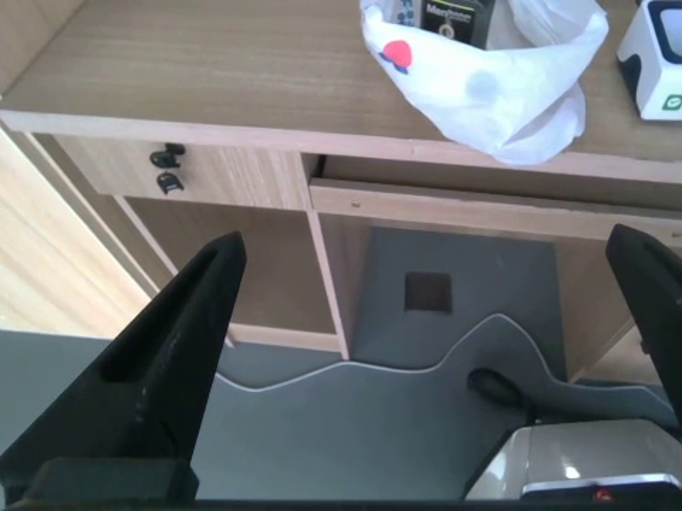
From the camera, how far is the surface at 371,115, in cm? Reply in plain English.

From the lens, the surface at 371,115 is about 49.2 centimeters away.

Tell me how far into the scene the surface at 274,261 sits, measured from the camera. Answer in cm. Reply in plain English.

The camera is separated from the surface at 274,261 by 110.9 centimeters.

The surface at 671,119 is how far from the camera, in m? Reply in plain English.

The distance from the camera to the surface at 671,119 is 0.453 meters.

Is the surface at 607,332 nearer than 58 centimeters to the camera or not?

Nope.

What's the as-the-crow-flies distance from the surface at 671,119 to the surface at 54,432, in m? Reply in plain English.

The 3D distance between the surface at 671,119 and the surface at 54,432 comes to 0.557 meters.

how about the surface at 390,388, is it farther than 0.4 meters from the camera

Yep.

